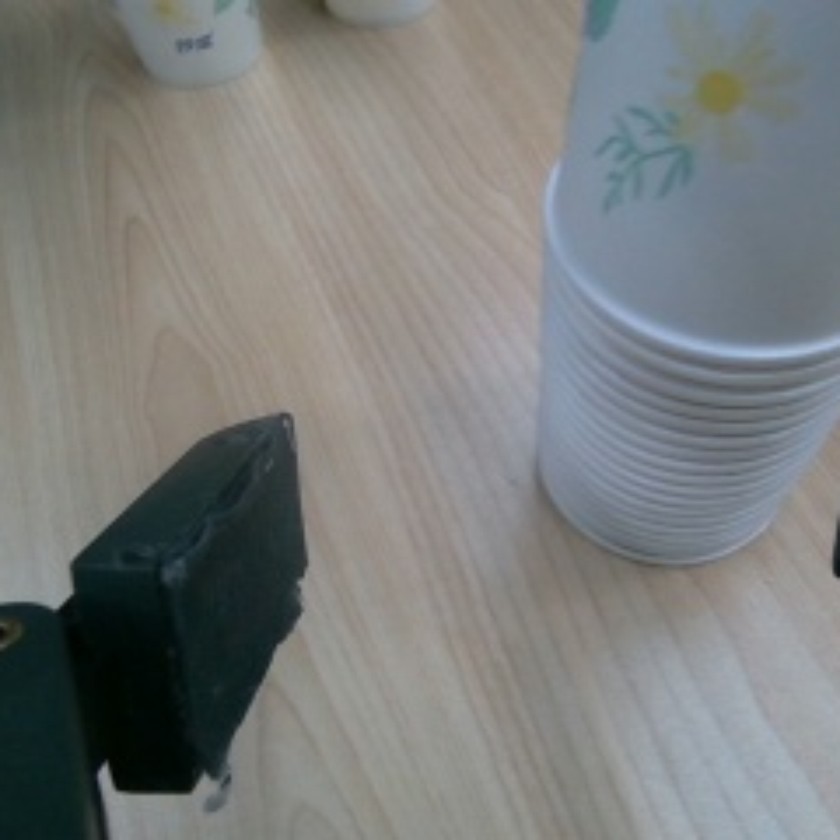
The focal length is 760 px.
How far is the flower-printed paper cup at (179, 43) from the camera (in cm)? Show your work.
Physical size ~ 5.0 cm
Edges: (134, 43), (260, 43)
Size in pixels = 260 - 134 = 126 px
Depth = focal length * physical size / size in pixels = 760 * 5.0 / 126 = 30.2 cm
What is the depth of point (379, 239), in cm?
27.5
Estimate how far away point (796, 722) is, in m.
0.186
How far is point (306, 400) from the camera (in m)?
0.238
